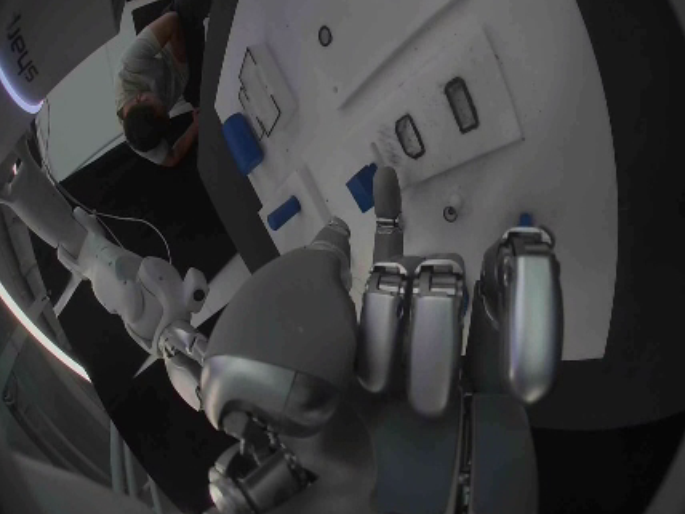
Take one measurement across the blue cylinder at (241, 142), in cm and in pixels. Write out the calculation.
Physical size: about 6.0 cm
Edges: (229, 117), (254, 167)
Apparent size = sqrt((254 - 229)^2 + (167 - 117)^2) = 56 px
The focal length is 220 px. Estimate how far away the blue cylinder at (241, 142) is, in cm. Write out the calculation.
Depth = focal length * physical size / apparent size = 220 * 6.0 / 56 = 23.6 cm
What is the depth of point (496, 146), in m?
0.095
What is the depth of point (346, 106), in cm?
15.2
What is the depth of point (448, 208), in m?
0.125
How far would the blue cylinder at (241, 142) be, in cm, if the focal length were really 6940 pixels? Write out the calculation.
Depth = focal length * physical size / apparent size = 6940 * 6.0 / 56 = 743.6 cm
